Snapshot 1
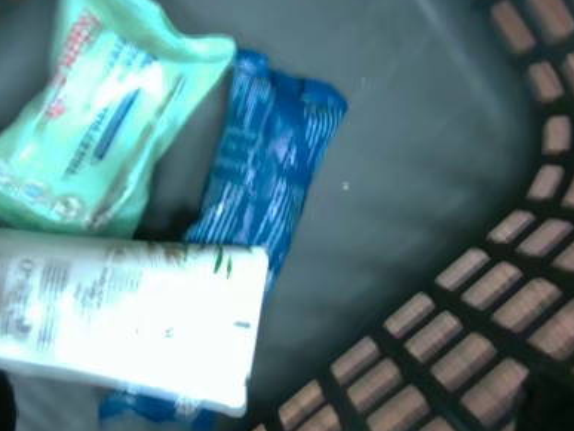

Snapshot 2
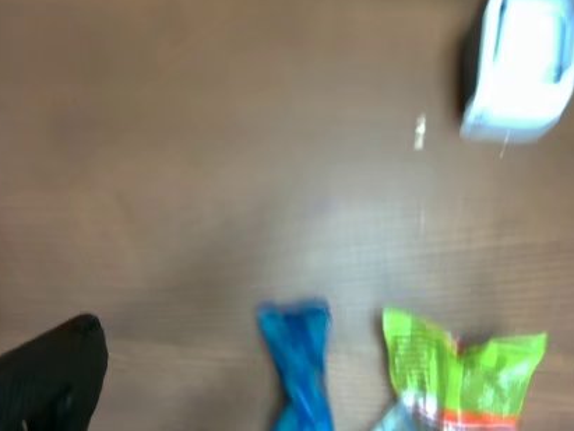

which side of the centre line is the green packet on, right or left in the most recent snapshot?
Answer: right
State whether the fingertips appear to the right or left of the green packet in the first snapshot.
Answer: right
